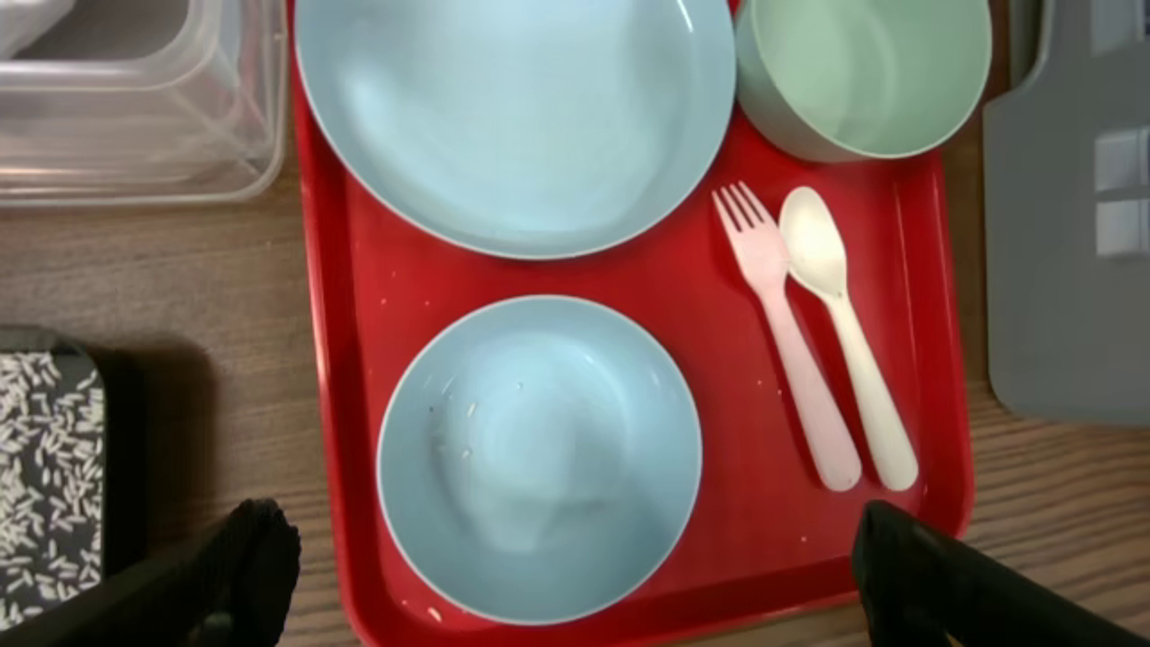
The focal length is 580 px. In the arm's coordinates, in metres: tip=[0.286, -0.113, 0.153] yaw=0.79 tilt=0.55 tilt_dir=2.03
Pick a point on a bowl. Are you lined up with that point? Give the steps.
Bowl: pixel (541, 457)
Where the gripper would land: (500, 425)
Offset right in the picture ~ 0.018 m
Offset up in the picture ~ -0.014 m
Picture right, in the arm's axes = (cos(yaw), sin(yaw)) = (cos(0.79), sin(0.79)) = (0.704, 0.710)
Picture up, in the arm's axes = (-sin(yaw), cos(yaw)) = (-0.710, 0.704)
Move = offset right * picture right + offset up * picture up = 0.018 * (0.704, 0.710) + (-0.014) * (-0.710, 0.704) = (0.023, 0.003) m
Target = tip + move = (0.286, -0.113) + (0.023, 0.003) = (0.309, -0.110) m
Distance to move = sqrt(0.023**2 + 0.003**2) = 0.023 m
Lined up (within 0.02 m)? 0.023 >= 0.02, so no
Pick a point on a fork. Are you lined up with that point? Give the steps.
Fork: pixel (748, 223)
Where the gripper would land: (500, 425)
Offset right in the picture ~ 0.115 m
Offset up in the picture ~ 0.096 m
Picture right, in the arm's axes = (cos(yaw), sin(yaw)) = (cos(0.79), sin(0.79)) = (0.704, 0.710)
Picture up, in the arm's axes = (-sin(yaw), cos(yaw)) = (-0.710, 0.704)
Move = offset right * picture right + offset up * picture up = 0.115 * (0.704, 0.710) + 0.096 * (-0.710, 0.704) = (0.013, 0.149) m
Target = tip + move = (0.286, -0.113) + (0.013, 0.149) = (0.299, 0.036) m
Distance to move = sqrt(0.013**2 + 0.149**2) = 0.150 m
Lined up (within 0.02 m)? 0.150 >= 0.02, so no
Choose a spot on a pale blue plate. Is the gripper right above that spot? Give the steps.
Pale blue plate: pixel (525, 115)
Where the gripper would land: (500, 425)
Offset right in the picture ~ 0.008 m
Offset up in the picture ~ 0.138 m
Picture right, in the arm's axes = (cos(yaw), sin(yaw)) = (cos(0.79), sin(0.79)) = (0.704, 0.710)
Picture up, in the arm's axes = (-sin(yaw), cos(yaw)) = (-0.710, 0.704)
Move = offset right * picture right + offset up * picture up = 0.008 * (0.704, 0.710) + 0.138 * (-0.710, 0.704) = (-0.092, 0.103) m
Target = tip + move = (0.286, -0.113) + (-0.092, 0.103) = (0.194, -0.010) m
Distance to move = sqrt((-0.092)**2 + 0.103**2) = 0.138 m
Lined up (within 0.02 m)? 0.138 >= 0.02, so no
